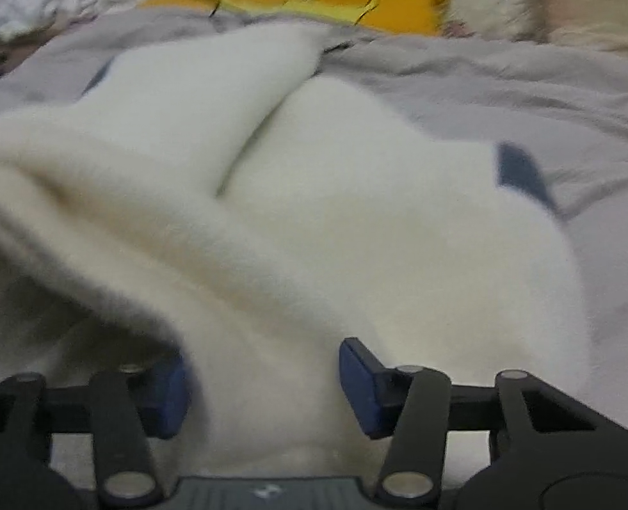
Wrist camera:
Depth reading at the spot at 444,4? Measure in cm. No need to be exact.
Approximately 93 cm.
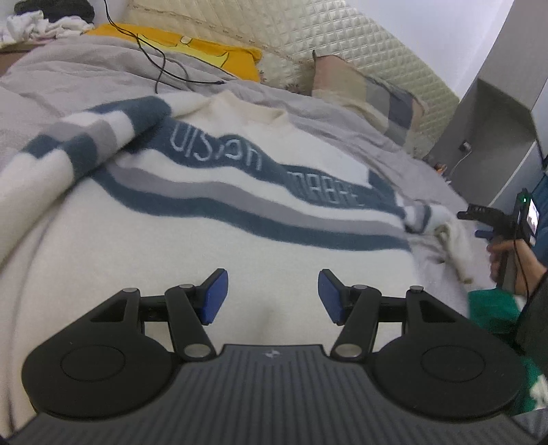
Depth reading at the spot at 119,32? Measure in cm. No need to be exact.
Approximately 53 cm.
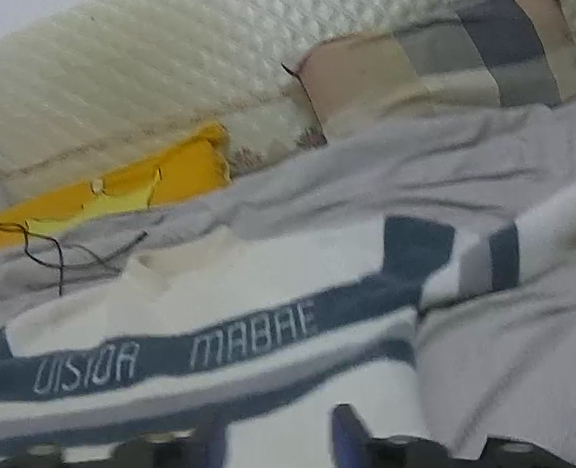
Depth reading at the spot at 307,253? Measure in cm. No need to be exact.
Approximately 68 cm.
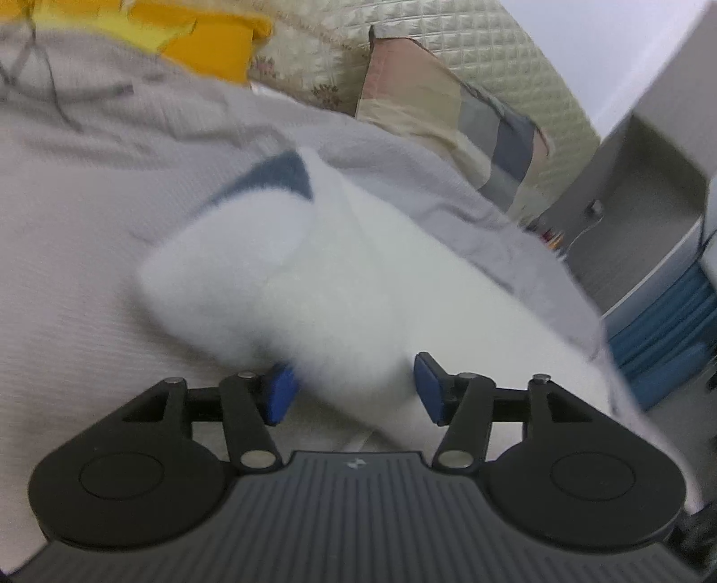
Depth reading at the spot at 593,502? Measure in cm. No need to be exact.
Approximately 4 cm.
